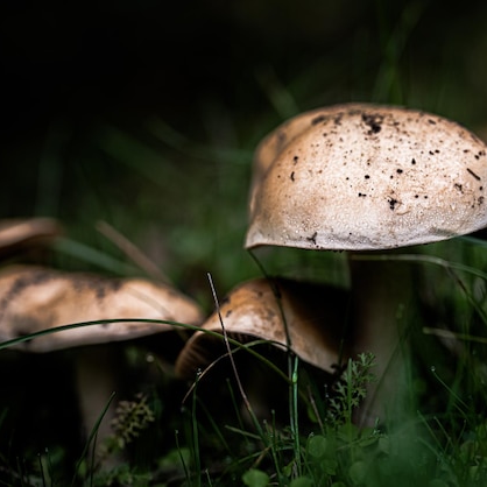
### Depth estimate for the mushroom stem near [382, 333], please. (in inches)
11.9 in

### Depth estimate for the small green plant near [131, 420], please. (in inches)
11.6 in

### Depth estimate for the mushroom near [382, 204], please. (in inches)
10.1 in

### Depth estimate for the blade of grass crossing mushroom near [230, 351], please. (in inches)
10.3 in

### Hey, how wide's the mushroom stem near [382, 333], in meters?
0.017 m

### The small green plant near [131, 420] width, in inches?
0.4 in

